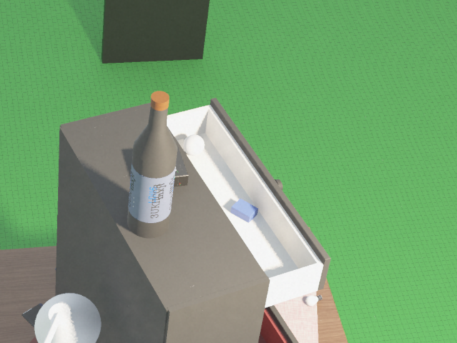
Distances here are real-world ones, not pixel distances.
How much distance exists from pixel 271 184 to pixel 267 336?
37.2 centimetres

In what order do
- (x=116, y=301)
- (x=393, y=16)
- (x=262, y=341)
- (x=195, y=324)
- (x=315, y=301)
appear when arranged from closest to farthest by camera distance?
1. (x=195, y=324)
2. (x=116, y=301)
3. (x=262, y=341)
4. (x=315, y=301)
5. (x=393, y=16)

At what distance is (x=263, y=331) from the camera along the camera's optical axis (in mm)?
2684

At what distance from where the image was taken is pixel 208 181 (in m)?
2.580

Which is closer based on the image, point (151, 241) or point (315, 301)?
point (151, 241)

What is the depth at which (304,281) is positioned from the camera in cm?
236.6

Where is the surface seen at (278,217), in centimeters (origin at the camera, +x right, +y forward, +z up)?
(9.4, 246.4, -8.7)

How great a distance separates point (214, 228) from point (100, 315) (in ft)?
1.191

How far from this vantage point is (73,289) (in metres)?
2.704

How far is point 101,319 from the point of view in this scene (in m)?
2.574

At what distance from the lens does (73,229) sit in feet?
8.506

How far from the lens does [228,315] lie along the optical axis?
229.2 cm

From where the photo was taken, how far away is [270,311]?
264.9cm

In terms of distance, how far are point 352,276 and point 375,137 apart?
67.3 cm

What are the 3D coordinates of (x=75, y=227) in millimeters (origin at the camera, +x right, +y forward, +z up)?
(-304, 2577, -111)

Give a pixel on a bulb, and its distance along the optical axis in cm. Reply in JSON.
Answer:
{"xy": [313, 299], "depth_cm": 290.6}

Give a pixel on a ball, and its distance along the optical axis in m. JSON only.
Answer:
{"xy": [193, 145], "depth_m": 2.599}

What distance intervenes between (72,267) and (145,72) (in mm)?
2092

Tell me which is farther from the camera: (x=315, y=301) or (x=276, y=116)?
(x=276, y=116)
